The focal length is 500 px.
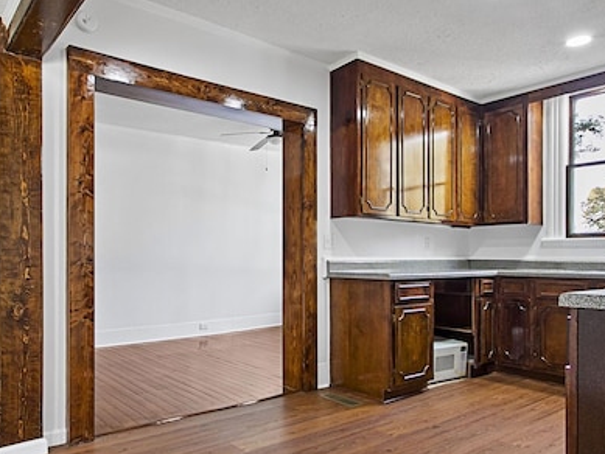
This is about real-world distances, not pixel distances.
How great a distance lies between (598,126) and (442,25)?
2094mm

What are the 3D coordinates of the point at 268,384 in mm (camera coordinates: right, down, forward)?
(-290, 1320, 4029)

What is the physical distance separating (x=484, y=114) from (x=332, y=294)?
255cm

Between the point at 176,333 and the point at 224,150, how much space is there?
267 centimetres

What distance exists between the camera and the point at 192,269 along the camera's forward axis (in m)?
6.64

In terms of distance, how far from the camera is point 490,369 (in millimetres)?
4584

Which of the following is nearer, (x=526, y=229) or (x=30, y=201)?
(x=30, y=201)

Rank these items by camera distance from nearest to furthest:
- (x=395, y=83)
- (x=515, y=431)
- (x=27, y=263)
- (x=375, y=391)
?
(x=27, y=263), (x=515, y=431), (x=375, y=391), (x=395, y=83)

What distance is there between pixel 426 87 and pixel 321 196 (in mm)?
1497

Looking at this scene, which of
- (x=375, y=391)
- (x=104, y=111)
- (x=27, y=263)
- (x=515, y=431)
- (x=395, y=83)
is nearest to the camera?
(x=27, y=263)

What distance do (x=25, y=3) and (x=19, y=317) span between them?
150 cm

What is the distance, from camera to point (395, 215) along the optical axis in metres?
4.28

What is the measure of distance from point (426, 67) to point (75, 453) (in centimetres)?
390

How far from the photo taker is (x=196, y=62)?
11.0 feet

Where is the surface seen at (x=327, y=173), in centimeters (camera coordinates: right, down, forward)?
(19, -43, 412)

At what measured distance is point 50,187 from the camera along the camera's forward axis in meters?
2.70

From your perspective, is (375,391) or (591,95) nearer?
(375,391)

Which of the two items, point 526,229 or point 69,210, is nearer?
point 69,210

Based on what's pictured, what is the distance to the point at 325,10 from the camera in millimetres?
3305

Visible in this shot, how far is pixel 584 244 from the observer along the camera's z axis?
466cm

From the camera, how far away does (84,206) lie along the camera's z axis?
2763 millimetres

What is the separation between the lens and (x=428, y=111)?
463 cm

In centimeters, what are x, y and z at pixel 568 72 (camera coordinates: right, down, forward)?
(228, -132, 459)
